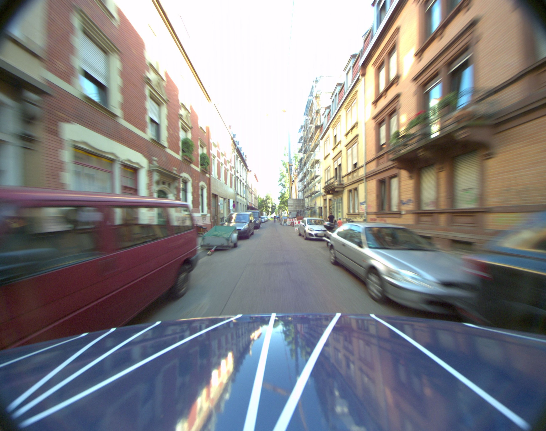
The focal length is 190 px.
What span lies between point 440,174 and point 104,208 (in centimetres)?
963

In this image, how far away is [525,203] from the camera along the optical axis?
4.78 metres

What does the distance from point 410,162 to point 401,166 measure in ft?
1.33

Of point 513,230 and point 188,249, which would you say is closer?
point 188,249

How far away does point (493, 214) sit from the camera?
17.9 feet

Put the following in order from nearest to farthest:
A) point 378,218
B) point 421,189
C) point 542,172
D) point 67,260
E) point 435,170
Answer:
1. point 67,260
2. point 542,172
3. point 435,170
4. point 421,189
5. point 378,218

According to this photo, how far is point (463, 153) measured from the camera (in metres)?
6.23

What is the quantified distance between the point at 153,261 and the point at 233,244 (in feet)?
22.1

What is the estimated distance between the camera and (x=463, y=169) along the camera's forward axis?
650cm

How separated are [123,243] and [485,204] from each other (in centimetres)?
982

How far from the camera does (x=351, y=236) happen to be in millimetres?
5523

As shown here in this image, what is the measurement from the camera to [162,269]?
3010mm

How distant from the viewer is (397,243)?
5020mm

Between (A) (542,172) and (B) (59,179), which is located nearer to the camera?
(A) (542,172)

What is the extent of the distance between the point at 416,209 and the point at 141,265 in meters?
9.93

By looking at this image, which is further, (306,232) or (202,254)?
(306,232)

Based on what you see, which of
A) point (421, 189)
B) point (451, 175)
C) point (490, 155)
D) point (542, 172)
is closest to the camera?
point (542, 172)

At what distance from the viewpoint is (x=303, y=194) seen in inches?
1552

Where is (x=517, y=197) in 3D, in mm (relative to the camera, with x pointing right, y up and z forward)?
(6263, 530, 4925)

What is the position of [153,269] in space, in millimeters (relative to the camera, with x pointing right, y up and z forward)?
(-1767, -767, 2818)

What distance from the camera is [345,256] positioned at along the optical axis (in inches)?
189

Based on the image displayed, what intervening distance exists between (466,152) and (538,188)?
2.15 m

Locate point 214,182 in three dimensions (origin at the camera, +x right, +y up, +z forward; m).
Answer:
(-5.75, 3.39, 18.40)
